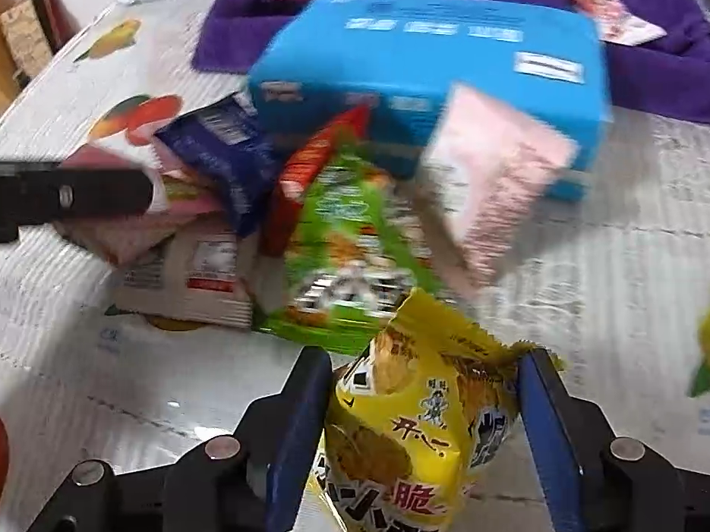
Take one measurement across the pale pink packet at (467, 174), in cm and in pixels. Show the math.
Actual size ≈ 4.5 cm
Edges: (426, 147), (527, 214)
Size in pixels = √((527 − 426)² + (214 − 147)²) = 121 px
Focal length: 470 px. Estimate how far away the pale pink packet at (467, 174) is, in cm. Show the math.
Distance = focal length × actual size / size in pixels = 470 × 4.5 / 121 = 17.5 cm
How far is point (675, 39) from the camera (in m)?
0.253
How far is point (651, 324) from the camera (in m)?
0.170
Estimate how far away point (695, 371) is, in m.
0.154
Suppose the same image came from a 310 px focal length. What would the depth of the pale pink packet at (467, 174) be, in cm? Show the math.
Distance = focal length × actual size / size in pixels = 310 × 4.5 / 121 = 11.5 cm
